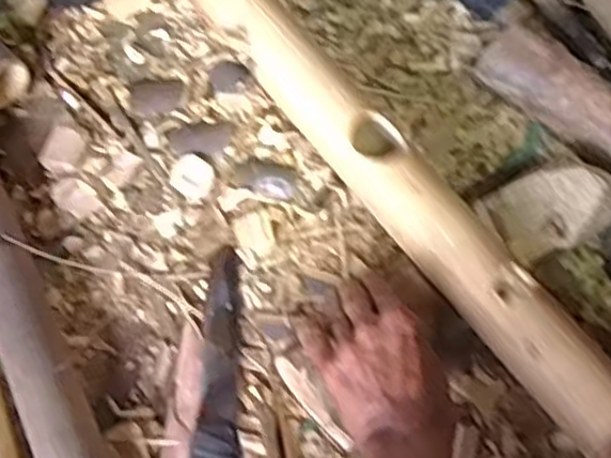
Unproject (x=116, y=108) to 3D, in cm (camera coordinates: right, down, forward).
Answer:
(-19.6, -12.5, 74.9)

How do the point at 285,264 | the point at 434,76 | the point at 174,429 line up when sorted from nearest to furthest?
the point at 174,429 → the point at 285,264 → the point at 434,76

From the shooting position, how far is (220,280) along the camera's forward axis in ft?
2.27

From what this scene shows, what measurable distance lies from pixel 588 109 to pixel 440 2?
0.20 meters

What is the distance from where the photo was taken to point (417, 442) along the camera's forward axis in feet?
1.70

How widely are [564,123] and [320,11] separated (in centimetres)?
27.1

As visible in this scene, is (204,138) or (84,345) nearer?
(84,345)

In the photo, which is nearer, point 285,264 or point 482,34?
point 285,264

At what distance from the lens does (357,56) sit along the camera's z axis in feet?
2.58

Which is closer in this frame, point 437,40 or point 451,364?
point 451,364

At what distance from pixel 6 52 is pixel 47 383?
0.34 metres

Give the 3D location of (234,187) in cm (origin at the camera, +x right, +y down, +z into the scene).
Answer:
(-7.0, -4.0, 72.1)

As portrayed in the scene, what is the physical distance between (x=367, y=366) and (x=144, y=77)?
393 mm

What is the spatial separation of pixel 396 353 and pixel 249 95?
1.045ft

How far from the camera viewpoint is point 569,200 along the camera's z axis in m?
0.69

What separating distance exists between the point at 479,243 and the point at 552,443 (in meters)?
0.18

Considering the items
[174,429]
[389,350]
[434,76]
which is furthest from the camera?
[434,76]

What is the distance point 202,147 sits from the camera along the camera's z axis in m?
0.73

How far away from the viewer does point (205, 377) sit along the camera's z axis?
660mm

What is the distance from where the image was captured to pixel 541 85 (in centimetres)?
72.1

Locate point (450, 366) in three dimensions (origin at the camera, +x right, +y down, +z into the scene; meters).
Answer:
(0.120, 0.115, 0.682)

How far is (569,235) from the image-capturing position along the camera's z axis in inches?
26.68

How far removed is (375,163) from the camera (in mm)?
630
